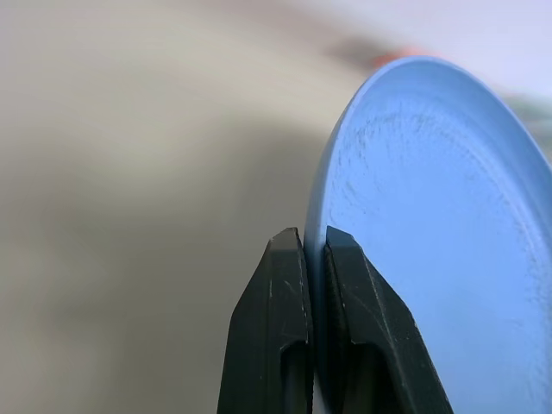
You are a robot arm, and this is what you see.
Input: Which is closer to the camera if you compare the spot at (353, 252) and the spot at (385, 185)?
Output: the spot at (353, 252)
Input: Report the depth difference of the spot at (507, 157) with respect to the spot at (349, 118).
Output: ~8.8 cm
Input: the depth at the spot at (412, 181)?
Output: ~15.0 cm
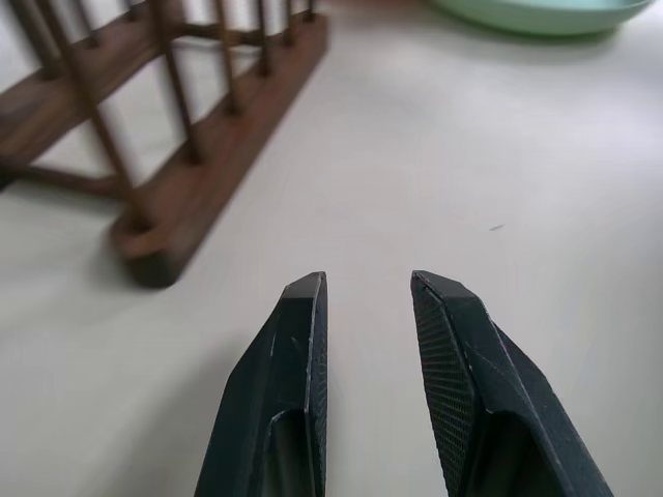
Input: Which is closer to the camera if you compare the spot at (272, 369) and the spot at (88, 271)?
Output: the spot at (272, 369)
Input: Report the depth difference of the spot at (76, 314) with respect to the spot at (528, 385).
Output: ~8.1 cm
Input: the depth at the spot at (459, 446)?
Output: ~6.7 cm
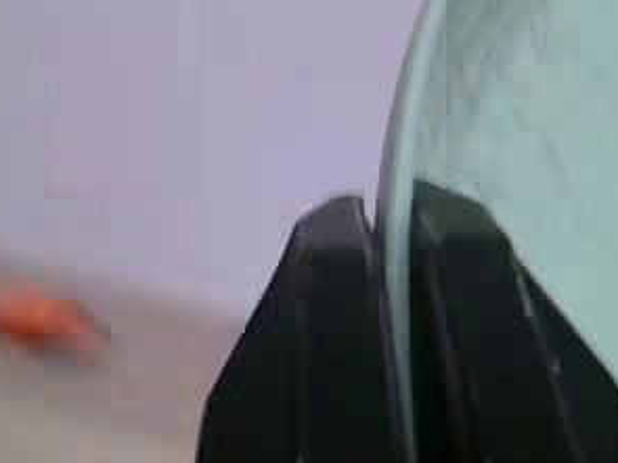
Input: Which is closer to the camera if you compare the spot at (505, 221) and the spot at (405, 359)?
Output: the spot at (405, 359)
Input: Report the depth difference of the spot at (614, 114) with respect to the spot at (355, 256).
Output: ~5.3 cm
Input: the depth at the spot at (570, 256)?
Output: ~12.0 cm
